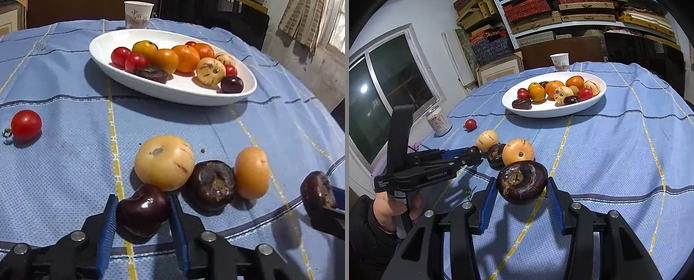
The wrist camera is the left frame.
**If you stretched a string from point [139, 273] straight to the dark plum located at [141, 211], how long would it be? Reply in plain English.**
I get 1.6 inches.

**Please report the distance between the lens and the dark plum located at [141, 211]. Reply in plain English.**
It's roughly 4.0 inches from the lens.

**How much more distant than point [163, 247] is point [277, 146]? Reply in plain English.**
Roughly 4.4 inches.

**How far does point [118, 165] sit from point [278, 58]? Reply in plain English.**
Just about 71.9 inches.

